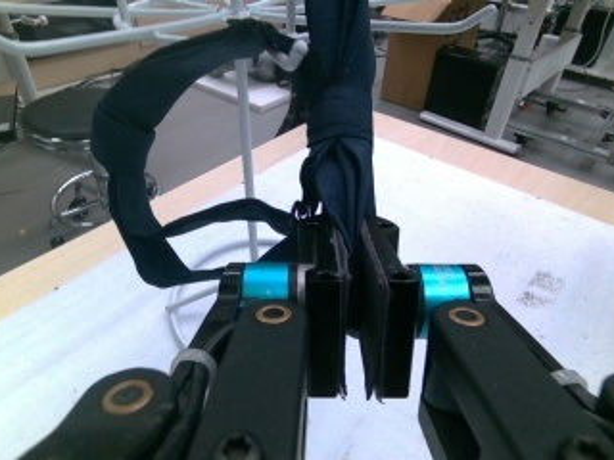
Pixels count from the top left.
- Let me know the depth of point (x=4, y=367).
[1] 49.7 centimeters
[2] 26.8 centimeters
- [2]
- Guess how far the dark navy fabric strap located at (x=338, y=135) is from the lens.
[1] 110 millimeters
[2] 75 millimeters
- [1]
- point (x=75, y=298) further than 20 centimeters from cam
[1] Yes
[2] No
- [1]
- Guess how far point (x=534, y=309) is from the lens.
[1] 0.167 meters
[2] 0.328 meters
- [2]
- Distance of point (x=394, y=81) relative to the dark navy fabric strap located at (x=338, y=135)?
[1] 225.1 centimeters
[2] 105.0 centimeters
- [1]
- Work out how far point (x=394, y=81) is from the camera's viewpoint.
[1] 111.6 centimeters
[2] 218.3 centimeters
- [2]
